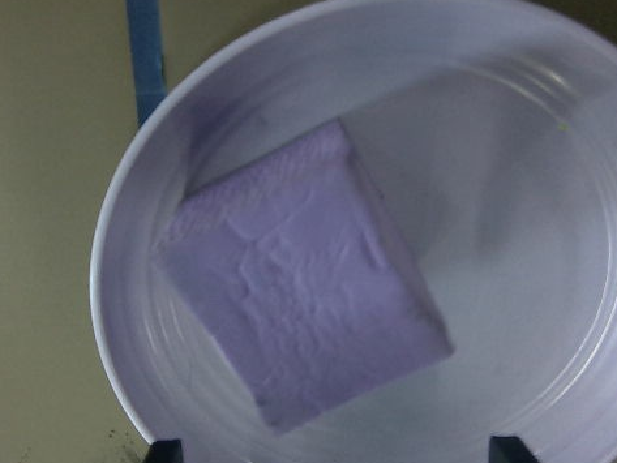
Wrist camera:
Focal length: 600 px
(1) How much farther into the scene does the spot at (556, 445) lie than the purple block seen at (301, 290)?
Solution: The distance from the camera to the spot at (556, 445) exceeds that to the purple block seen at (301, 290) by 77 mm.
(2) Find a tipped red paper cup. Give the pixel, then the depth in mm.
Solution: This photo doesn't show any tipped red paper cup.
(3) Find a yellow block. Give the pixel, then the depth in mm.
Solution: I don't see any yellow block in this image.
